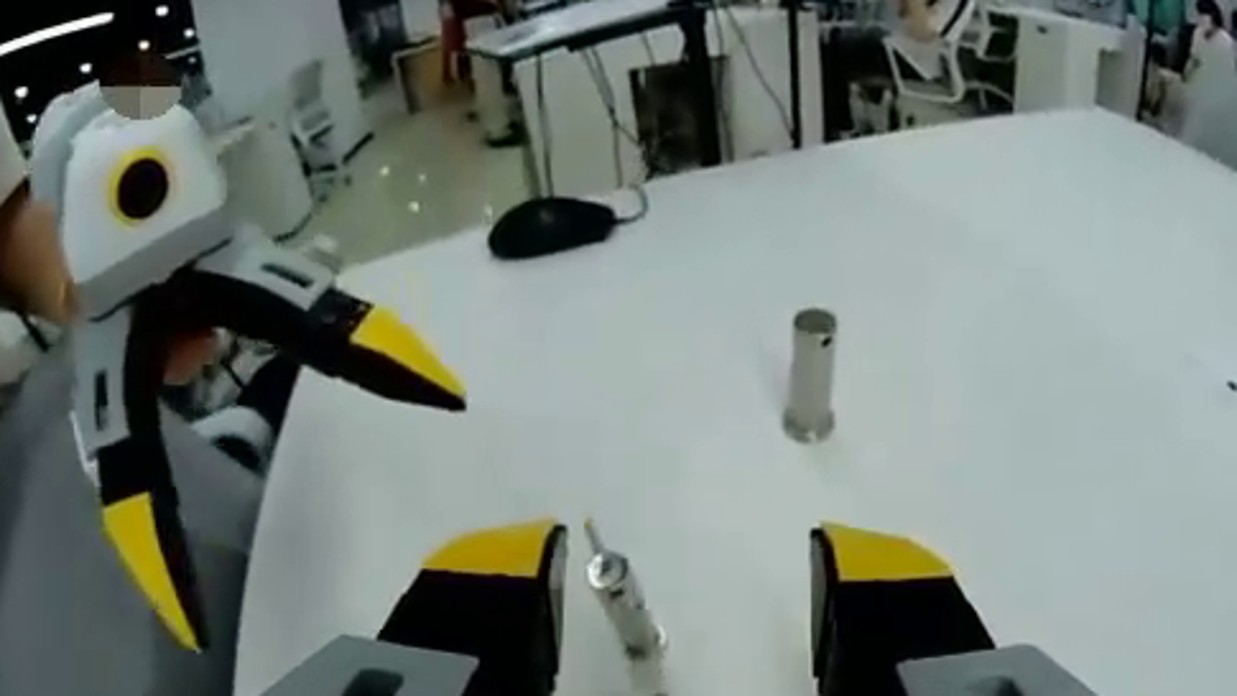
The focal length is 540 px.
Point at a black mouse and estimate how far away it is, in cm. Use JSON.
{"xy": [547, 225], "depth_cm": 43.5}
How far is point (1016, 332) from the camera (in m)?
0.29
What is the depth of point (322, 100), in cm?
316.5
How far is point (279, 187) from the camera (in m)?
2.52
